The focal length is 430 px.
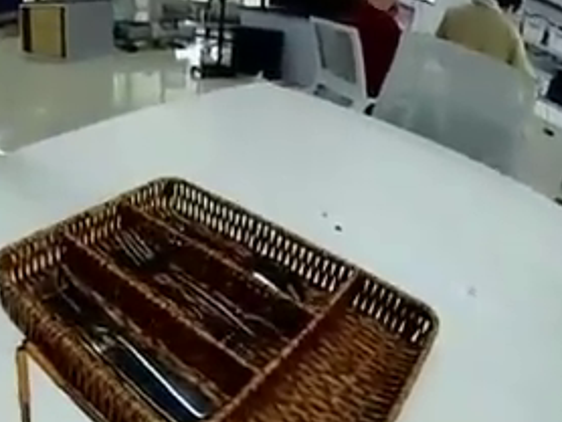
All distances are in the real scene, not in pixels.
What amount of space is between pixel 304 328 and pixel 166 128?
0.548 meters

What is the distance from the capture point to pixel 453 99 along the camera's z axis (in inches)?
44.87

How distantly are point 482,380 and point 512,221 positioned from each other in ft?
1.467

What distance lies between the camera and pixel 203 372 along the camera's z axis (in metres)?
0.323

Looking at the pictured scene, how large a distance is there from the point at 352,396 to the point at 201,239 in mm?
249

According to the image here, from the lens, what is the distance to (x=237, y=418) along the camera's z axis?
277 millimetres

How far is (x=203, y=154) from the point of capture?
708 millimetres

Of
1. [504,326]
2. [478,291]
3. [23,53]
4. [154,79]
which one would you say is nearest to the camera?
[504,326]

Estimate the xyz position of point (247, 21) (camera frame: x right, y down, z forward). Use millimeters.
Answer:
(-270, -2170, 4547)

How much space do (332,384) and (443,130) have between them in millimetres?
1000

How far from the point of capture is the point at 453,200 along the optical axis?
29.50 inches

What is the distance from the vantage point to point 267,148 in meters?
0.772

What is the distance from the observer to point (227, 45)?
15.884 ft

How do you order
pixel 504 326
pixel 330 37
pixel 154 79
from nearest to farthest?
pixel 504 326 < pixel 330 37 < pixel 154 79

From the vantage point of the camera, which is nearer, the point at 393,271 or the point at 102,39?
the point at 393,271

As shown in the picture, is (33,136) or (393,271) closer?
(393,271)

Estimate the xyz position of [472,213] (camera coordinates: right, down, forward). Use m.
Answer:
(0.351, -0.004, 0.723)

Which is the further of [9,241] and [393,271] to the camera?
[393,271]

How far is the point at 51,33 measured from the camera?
431.8cm

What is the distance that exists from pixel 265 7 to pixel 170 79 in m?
1.611

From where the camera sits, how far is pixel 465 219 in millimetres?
697

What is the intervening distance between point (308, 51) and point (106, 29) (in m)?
2.525

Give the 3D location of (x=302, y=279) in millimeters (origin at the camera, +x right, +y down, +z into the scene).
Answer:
(24, 72, 452)
